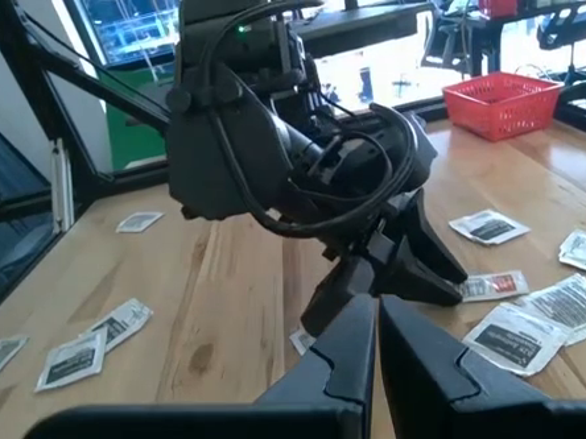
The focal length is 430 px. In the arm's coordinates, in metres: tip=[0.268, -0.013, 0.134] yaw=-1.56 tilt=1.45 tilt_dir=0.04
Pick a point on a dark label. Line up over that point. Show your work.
Dark label: pixel (499, 340)
Spot straight below the gripper: below the picture
Error right in the picture ≈ 0.064 m
Error up in the picture ≈ 0.130 m
Picture right, in the arm's axes = (cos(yaw), sin(yaw)) = (cos(-1.56), sin(-1.56)) = (0.011, -1.000)
Picture up, in the arm's axes = (-sin(yaw), cos(yaw)) = (1.000, 0.011)
Move = error right × picture right + error up × picture up = 0.064 × (0.011, -1.000) + 0.130 × (1.000, 0.011) = (0.131, -0.063) m
Goal = tip + move = (0.268, -0.013) + (0.131, -0.063) = (0.399, -0.076) m
Length of the move = √(0.131² + (-0.063)²) = 0.145 m
Lined up before the move (within 0.02 m)? 0.145 ≥ 0.02, so no
